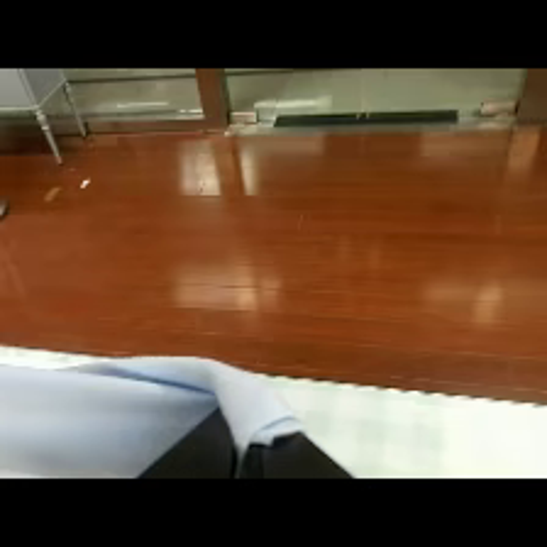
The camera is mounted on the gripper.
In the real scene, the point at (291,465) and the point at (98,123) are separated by 9 feet, point to point.
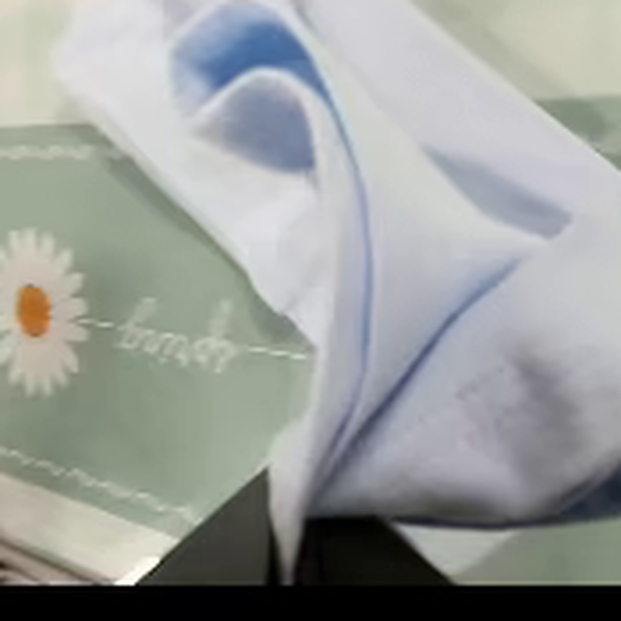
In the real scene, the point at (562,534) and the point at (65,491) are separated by 1 foot, point to point.
